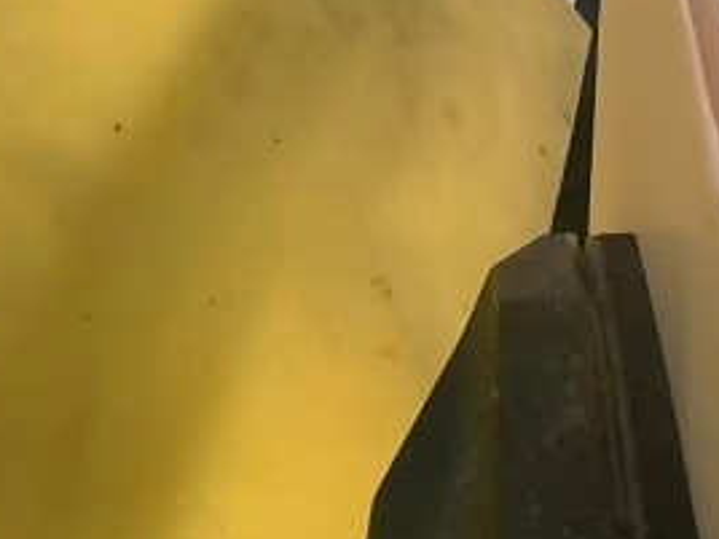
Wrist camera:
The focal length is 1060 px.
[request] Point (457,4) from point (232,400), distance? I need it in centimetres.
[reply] About 19.8 cm
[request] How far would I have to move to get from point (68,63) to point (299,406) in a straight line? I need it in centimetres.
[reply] About 7.7 cm
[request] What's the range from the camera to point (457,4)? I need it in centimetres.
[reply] About 34.9 cm
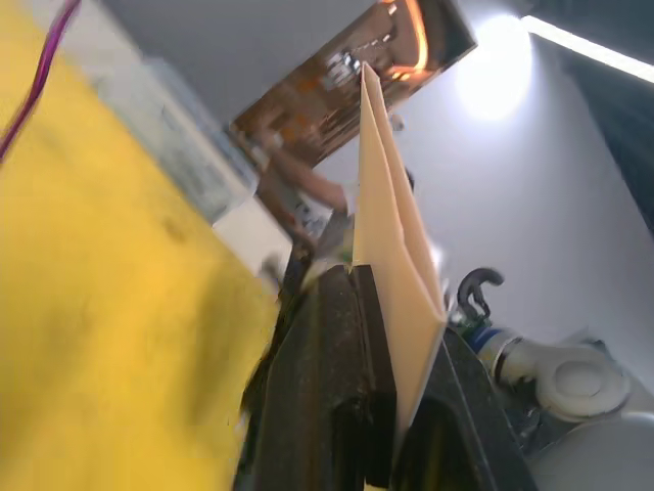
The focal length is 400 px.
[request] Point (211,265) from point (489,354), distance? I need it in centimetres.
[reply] About 28.5 cm
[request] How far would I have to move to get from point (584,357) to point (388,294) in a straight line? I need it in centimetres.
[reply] About 31.9 cm
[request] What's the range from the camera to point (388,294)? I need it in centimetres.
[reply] About 6.7 cm
